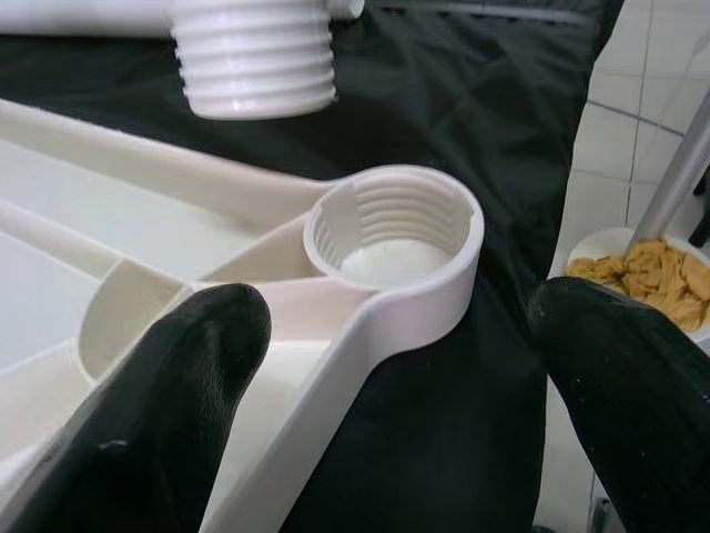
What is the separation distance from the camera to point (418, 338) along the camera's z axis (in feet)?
0.495

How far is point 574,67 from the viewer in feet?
0.934

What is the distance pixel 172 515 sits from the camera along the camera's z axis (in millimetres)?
61

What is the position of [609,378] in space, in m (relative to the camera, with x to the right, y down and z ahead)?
(0.041, 0.019, 0.074)

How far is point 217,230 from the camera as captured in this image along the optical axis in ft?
0.684

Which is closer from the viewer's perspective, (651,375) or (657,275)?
(651,375)

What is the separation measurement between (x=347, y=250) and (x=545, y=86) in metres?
0.167

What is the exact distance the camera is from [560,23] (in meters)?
0.318

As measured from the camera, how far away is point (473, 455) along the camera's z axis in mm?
128

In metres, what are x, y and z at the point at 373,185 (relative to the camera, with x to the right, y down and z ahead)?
(0.006, -0.031, 0.179)

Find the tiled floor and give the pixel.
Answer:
[611, 123]

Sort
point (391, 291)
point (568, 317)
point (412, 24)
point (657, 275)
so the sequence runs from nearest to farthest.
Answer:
point (568, 317), point (391, 291), point (412, 24), point (657, 275)

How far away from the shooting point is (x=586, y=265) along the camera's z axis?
92.4cm

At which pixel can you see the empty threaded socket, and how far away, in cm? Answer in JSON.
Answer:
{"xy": [393, 239], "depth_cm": 18.8}

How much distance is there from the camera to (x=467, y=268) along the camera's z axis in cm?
14.4

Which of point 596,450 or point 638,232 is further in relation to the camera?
point 638,232

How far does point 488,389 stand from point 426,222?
70 mm

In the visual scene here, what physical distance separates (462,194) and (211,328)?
0.389 feet

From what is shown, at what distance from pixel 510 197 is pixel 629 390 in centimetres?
14.8
